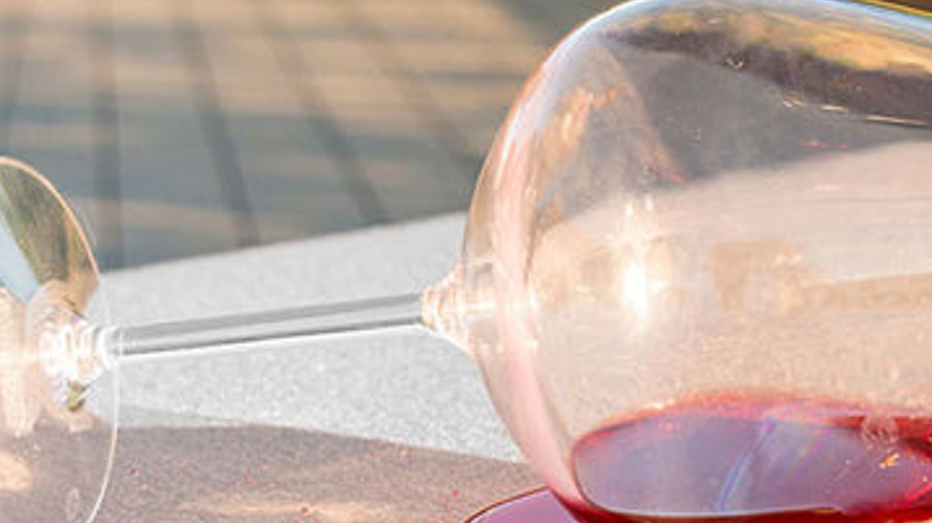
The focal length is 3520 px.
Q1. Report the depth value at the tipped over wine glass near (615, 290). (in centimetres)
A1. Approx. 60.9 centimetres.

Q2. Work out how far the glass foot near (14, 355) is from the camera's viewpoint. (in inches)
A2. Approx. 25.8 inches.

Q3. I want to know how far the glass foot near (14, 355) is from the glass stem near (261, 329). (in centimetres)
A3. Approx. 5.6 centimetres.

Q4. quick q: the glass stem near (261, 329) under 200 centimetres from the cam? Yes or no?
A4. Yes.

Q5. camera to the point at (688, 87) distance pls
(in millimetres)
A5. Approx. 626 millimetres.

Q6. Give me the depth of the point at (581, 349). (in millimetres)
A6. Approx. 604 millimetres.

